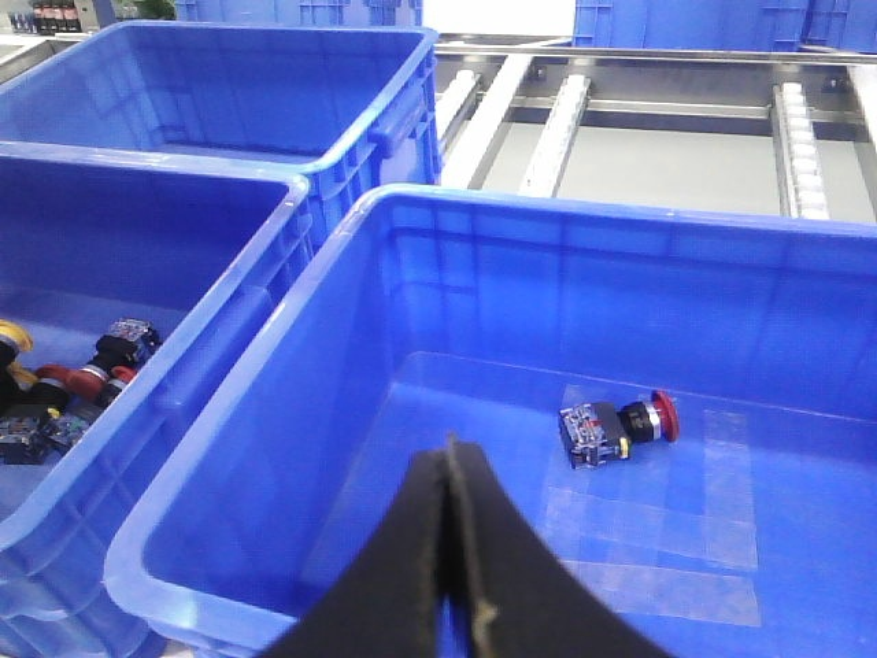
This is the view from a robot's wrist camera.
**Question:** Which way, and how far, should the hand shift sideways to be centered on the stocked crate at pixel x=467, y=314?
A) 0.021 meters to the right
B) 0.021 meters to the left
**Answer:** A) 0.021 meters to the right

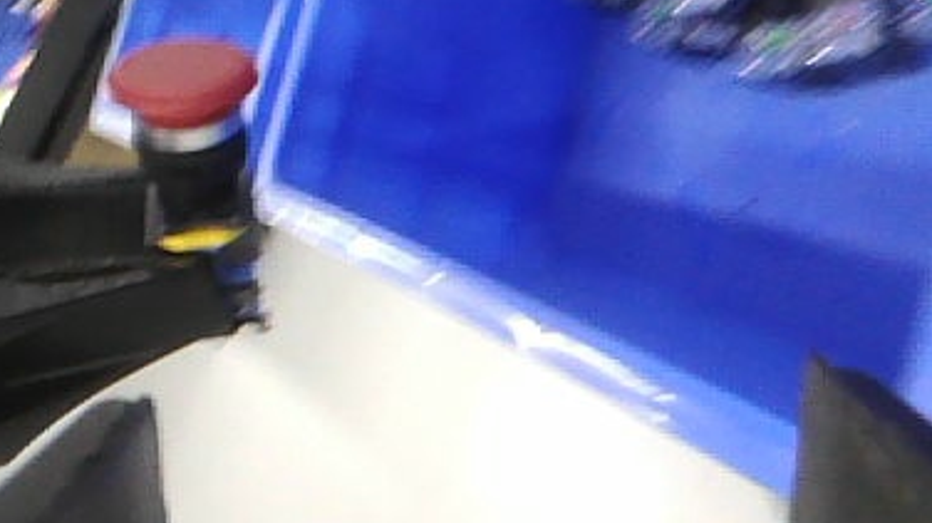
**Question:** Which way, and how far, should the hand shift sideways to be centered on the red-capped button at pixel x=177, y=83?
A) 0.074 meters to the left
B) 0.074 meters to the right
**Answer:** A) 0.074 meters to the left

